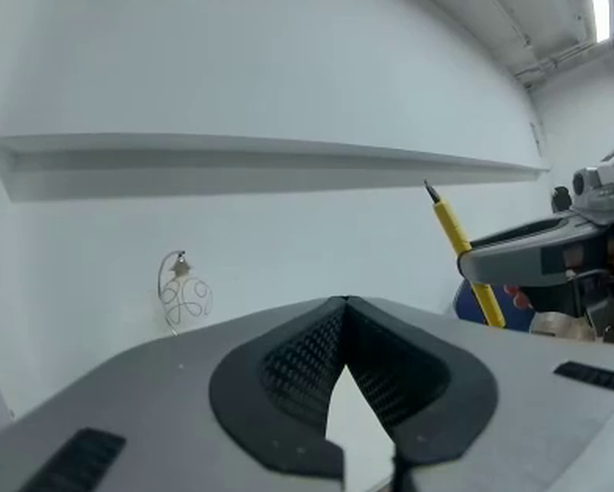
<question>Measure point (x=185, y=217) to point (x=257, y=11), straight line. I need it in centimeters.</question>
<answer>78.9</answer>
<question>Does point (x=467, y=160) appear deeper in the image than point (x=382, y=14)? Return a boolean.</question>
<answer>True</answer>
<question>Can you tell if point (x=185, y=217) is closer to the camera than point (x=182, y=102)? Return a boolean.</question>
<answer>False</answer>
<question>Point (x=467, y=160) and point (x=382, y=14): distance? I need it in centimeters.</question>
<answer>105.0</answer>
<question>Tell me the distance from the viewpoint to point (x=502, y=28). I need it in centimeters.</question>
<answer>128.6</answer>
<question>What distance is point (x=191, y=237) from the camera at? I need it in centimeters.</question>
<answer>73.1</answer>
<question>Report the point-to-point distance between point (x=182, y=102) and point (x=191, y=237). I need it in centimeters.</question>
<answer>40.0</answer>
